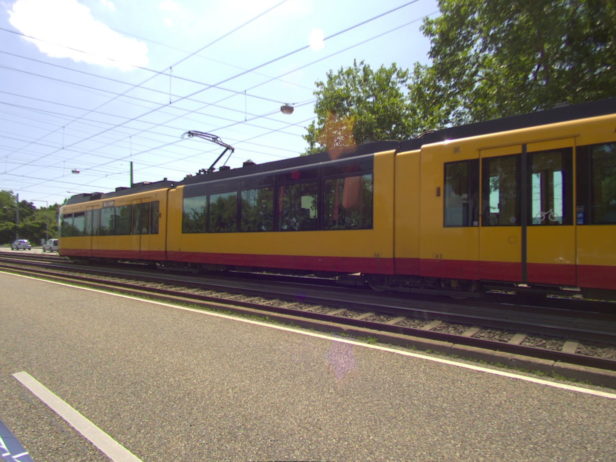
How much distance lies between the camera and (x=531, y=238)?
7.11m

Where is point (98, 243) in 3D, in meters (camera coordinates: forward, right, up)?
(18.68, -10.40, -0.63)

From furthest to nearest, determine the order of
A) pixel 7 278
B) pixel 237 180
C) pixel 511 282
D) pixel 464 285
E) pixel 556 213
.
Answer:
pixel 7 278 → pixel 237 180 → pixel 464 285 → pixel 511 282 → pixel 556 213

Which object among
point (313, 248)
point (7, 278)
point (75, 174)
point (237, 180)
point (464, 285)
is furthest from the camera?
point (75, 174)

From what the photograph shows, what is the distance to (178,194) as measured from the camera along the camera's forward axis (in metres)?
14.4

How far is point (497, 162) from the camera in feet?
24.6

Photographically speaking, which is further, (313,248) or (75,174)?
(75,174)

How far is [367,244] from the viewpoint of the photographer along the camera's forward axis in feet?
30.3

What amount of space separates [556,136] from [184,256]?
1171cm

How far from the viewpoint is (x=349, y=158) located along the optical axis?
31.2 feet

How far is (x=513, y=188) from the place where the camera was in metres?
7.34

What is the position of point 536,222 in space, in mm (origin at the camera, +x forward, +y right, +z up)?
(7010, 4076, 151)

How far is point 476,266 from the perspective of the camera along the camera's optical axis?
7.73m

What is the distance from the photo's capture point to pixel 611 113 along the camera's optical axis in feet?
21.3

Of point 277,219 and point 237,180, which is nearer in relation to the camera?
point 277,219

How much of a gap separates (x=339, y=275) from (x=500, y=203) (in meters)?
4.31

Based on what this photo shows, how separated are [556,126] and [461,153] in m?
1.66

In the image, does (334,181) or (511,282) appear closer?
(511,282)

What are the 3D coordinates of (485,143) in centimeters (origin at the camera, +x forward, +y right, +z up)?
(771, 350, 168)

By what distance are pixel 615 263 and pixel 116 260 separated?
62.1 ft

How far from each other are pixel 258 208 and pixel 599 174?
11060 mm

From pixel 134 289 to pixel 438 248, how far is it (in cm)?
860

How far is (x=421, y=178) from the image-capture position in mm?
10149
